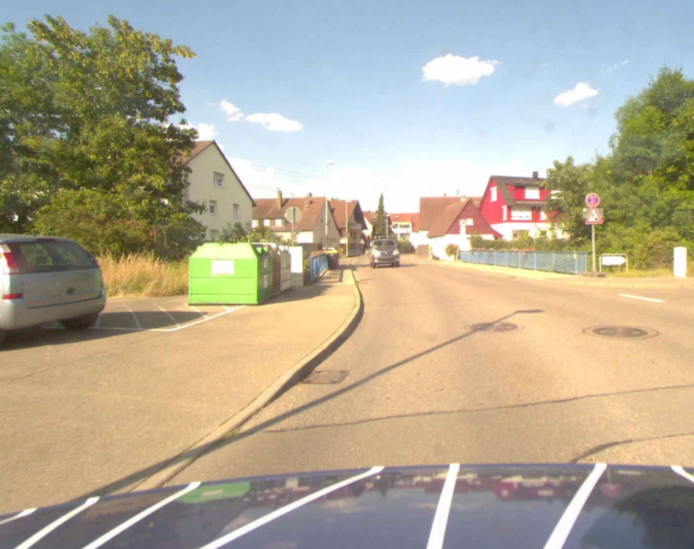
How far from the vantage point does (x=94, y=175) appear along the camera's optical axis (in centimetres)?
2181

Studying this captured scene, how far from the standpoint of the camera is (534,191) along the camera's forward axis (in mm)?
49171

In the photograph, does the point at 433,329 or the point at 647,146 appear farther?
the point at 647,146

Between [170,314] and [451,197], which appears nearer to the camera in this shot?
[170,314]

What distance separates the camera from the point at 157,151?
75.6 ft

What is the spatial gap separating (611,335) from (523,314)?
105 inches

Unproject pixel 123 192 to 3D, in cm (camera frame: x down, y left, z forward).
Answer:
(-347, 877, 2066)

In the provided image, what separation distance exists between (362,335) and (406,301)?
4.42 metres

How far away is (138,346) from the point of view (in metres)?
7.97

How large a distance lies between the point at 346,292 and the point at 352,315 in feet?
15.3

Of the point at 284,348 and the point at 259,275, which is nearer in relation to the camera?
the point at 284,348

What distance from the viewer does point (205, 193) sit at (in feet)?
138

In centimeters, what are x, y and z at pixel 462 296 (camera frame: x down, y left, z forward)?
(69, -356, 1273)

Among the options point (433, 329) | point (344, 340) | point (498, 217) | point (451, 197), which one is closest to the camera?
point (344, 340)

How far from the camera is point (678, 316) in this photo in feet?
25.6

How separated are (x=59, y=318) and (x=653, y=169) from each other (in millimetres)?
27445

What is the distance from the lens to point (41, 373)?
6.72 meters

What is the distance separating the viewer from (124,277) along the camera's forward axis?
14.6 meters

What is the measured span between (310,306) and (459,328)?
4.55 meters

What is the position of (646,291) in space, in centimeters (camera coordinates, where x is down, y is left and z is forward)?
(63, -958, 1208)

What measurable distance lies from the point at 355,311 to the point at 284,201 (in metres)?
64.5

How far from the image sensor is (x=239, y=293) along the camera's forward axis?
11.0m

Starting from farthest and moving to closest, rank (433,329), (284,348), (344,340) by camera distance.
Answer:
(433,329)
(344,340)
(284,348)
